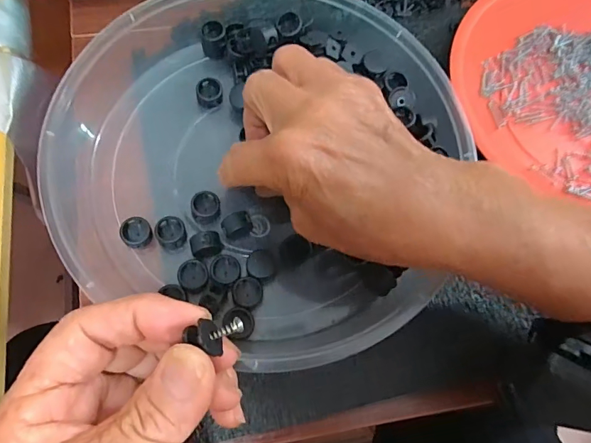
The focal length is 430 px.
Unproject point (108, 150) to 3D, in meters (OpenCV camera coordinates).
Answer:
(-0.117, -0.045, 0.265)

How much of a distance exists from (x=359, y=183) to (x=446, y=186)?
3.5 centimetres

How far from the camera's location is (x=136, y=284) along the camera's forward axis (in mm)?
241

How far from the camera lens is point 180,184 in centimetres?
26.6

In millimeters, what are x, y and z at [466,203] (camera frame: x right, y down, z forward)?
(67, -7, 177)

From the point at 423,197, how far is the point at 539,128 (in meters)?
0.176

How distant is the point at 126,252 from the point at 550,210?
213mm

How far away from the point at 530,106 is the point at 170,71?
246 mm

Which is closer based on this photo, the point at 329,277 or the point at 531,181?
the point at 329,277

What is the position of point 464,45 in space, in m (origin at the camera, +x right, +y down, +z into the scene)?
(0.110, -0.115, 0.292)

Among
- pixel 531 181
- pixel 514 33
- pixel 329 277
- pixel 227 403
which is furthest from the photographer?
pixel 514 33

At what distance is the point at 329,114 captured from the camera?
183mm

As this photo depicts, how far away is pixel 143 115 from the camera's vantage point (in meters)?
0.278

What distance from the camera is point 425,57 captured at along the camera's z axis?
0.271m

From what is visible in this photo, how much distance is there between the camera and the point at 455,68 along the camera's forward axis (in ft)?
0.939

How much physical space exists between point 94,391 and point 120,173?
5.87 inches

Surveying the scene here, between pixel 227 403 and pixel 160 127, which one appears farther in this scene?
pixel 160 127

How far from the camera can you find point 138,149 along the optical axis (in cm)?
27.1

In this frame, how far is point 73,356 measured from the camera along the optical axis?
14.1 cm

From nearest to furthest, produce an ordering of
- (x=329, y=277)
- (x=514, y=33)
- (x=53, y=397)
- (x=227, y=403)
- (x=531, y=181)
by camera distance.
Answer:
(x=53, y=397) < (x=227, y=403) < (x=329, y=277) < (x=531, y=181) < (x=514, y=33)

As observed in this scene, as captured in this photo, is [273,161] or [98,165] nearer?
[273,161]

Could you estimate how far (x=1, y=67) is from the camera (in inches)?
11.24

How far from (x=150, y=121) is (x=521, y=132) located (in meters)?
0.246
